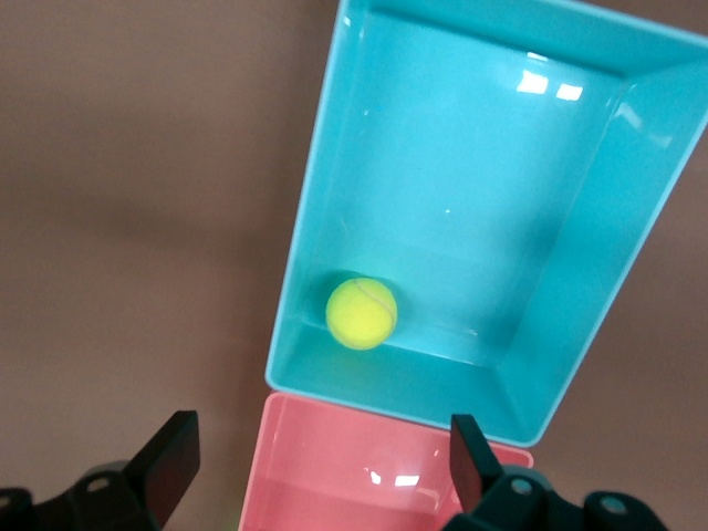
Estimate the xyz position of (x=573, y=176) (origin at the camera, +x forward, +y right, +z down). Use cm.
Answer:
(39.1, 19.9, -8.3)

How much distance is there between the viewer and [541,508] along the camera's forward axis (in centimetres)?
9.8

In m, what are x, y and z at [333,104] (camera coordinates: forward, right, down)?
(0.301, -0.016, -0.115)

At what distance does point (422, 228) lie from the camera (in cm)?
41.7

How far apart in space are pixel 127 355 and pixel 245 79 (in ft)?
1.08

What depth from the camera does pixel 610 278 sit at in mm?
325

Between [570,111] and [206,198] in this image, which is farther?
[206,198]

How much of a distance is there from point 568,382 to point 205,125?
0.39m

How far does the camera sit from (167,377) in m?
0.49

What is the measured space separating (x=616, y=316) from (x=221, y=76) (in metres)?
0.45

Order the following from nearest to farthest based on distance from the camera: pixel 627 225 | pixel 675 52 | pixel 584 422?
pixel 675 52
pixel 627 225
pixel 584 422

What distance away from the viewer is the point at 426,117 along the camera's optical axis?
0.38 metres

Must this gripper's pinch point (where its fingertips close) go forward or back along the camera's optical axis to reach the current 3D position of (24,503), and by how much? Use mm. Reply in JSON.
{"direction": "back", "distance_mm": 64}

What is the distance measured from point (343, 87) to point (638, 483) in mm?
565

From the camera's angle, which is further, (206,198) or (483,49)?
(206,198)

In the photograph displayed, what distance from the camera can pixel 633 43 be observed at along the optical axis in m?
0.28

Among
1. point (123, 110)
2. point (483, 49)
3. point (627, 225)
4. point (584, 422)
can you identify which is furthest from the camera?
point (584, 422)

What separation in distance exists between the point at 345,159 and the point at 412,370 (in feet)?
0.71

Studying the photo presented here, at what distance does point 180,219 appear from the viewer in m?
0.42

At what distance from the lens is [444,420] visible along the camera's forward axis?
0.38 meters

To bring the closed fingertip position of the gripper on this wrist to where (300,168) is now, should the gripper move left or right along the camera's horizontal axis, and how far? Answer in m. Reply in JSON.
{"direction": "left", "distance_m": 0.042}

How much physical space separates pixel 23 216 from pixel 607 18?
0.52 meters

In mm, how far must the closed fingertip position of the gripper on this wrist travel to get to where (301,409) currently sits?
351

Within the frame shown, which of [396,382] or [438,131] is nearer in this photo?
[438,131]

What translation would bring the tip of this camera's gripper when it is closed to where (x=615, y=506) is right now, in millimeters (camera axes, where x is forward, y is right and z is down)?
(-69, 69, -6)

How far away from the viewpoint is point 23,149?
404mm

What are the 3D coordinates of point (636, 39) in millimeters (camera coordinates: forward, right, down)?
(266, 175, -143)
